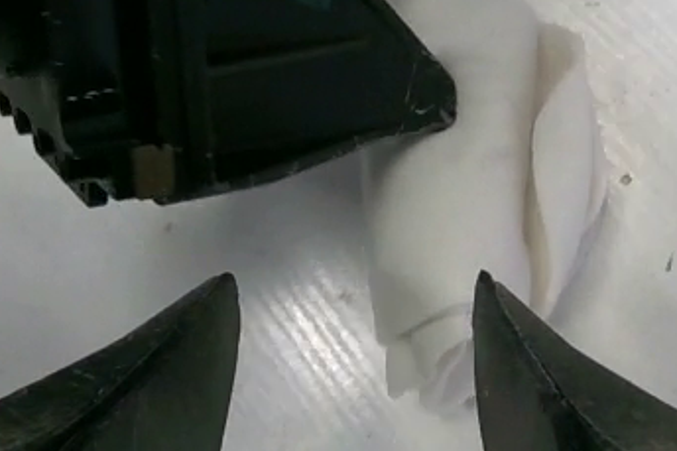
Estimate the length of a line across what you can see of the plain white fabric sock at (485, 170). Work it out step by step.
Real span ≈ 11.0 cm
Edges: (434, 407), (522, 3)
Span in pixels = √((522 - 434)² + (407 - 3)²) = 413 px
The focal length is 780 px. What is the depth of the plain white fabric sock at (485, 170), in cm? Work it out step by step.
Distance = focal length × real span / span in pixels = 780 × 11.0 / 413 = 20.8 cm
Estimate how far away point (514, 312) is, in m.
0.123
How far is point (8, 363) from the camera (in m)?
0.259
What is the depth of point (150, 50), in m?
0.128
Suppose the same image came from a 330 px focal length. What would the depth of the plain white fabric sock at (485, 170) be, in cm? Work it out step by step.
Distance = focal length × real span / span in pixels = 330 × 11.0 / 413 = 8.8 cm
